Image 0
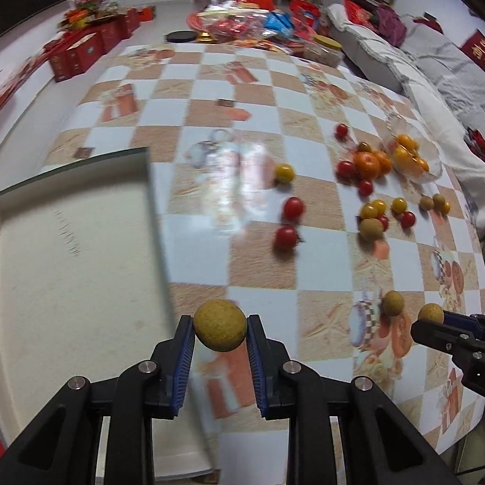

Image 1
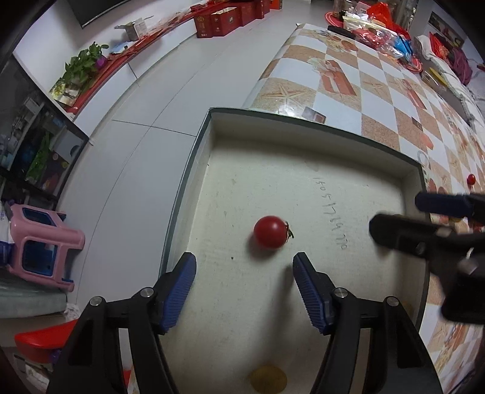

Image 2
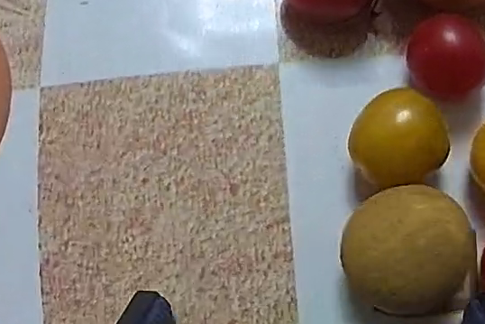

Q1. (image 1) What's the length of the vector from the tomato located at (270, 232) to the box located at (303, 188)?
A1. Somewhere around 2.0 inches.

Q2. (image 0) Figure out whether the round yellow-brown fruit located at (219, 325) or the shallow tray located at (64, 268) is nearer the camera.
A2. The round yellow-brown fruit is the nearer one.

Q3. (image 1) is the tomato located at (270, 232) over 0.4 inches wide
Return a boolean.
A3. true

